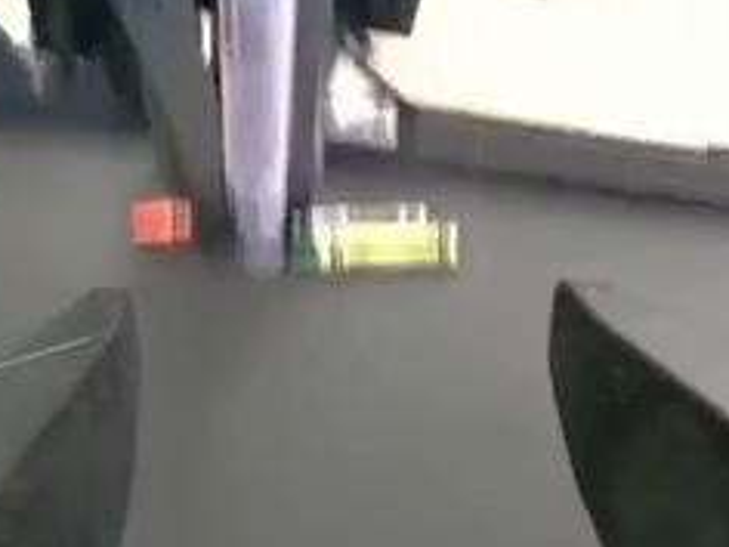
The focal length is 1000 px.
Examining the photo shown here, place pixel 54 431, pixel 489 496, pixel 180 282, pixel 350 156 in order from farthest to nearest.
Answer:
1. pixel 350 156
2. pixel 180 282
3. pixel 489 496
4. pixel 54 431

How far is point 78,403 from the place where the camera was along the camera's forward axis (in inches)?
3.04

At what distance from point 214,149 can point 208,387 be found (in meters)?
0.245

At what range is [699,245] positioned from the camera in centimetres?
61.0

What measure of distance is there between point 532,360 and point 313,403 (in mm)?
116

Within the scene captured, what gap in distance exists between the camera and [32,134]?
526 millimetres

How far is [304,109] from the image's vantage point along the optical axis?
15.7 cm

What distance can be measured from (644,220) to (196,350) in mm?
318

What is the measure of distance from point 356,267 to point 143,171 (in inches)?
4.92

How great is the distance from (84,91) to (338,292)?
0.185 meters

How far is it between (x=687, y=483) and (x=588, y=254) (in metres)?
0.493

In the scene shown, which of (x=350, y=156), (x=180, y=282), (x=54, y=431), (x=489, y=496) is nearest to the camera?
(x=54, y=431)

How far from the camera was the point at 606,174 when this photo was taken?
0.622 meters

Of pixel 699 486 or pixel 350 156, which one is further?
pixel 350 156

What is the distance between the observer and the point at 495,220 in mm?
575

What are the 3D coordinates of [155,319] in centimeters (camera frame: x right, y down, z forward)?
(-8.9, 1.9, 42.5)

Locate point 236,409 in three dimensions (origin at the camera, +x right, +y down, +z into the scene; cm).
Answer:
(-5.0, 5.2, 39.4)

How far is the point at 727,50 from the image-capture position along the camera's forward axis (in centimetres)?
372.1

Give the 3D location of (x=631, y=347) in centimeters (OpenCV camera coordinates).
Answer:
(2.3, 0.6, 9.1)

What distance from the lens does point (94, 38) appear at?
192mm

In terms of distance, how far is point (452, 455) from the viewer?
1.331ft

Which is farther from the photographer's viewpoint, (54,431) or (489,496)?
(489,496)
